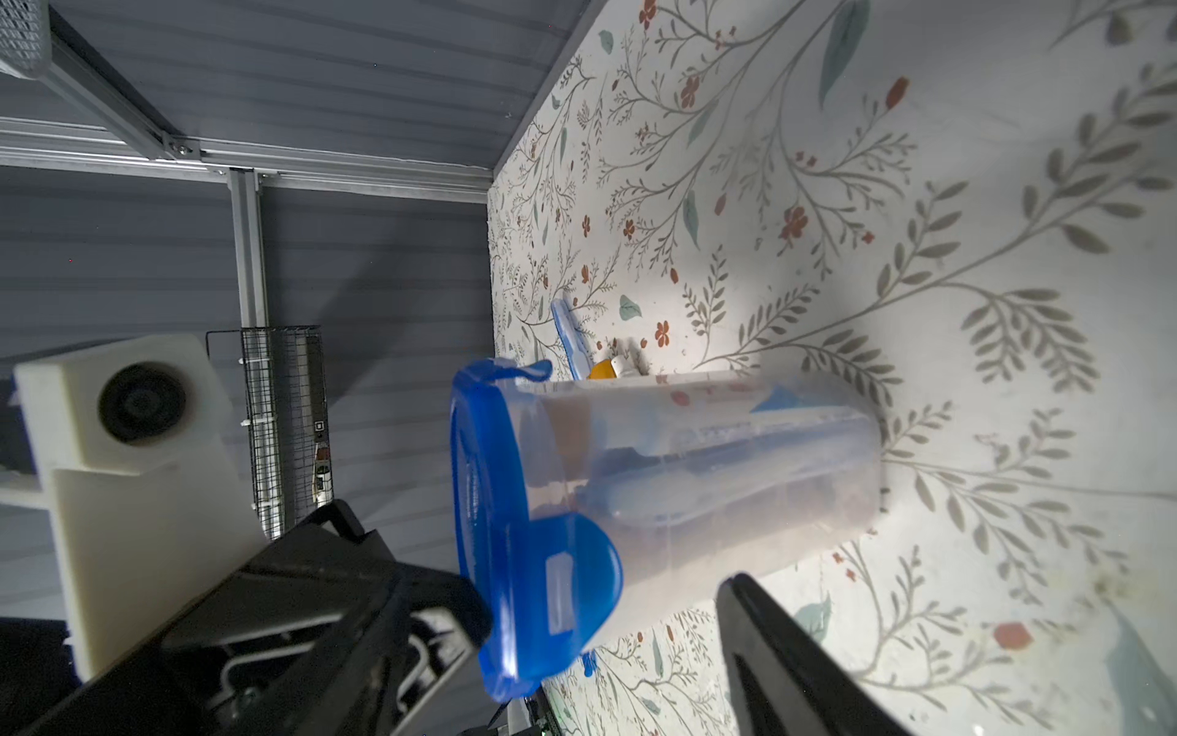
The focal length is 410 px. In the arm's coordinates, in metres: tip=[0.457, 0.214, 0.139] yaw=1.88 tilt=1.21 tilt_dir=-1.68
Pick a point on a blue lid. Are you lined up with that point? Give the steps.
Blue lid: pixel (541, 568)
Where the gripper would land if lowered vertically: (573, 596)
Offset right in the picture: about -0.001 m
Offset up in the picture: about 0.008 m
Picture right, in the arm's axes = (cos(yaw), sin(yaw)) = (cos(1.88), sin(1.88)) = (-0.304, 0.953)
Picture up, in the arm's axes = (-sin(yaw), cos(yaw)) = (-0.953, -0.304)
Move = offset right * picture right + offset up * picture up = -0.001 * (-0.304, 0.953) + 0.008 * (-0.953, -0.304) = (-0.007, -0.003) m
Goal = tip + move = (0.457, 0.214) + (-0.007, -0.003) = (0.450, 0.211) m
Distance to move = sqrt((-0.007)^2 + (-0.003)^2) = 0.008 m
Lined up (within 0.02 m)? 0.008 < 0.02, so yes
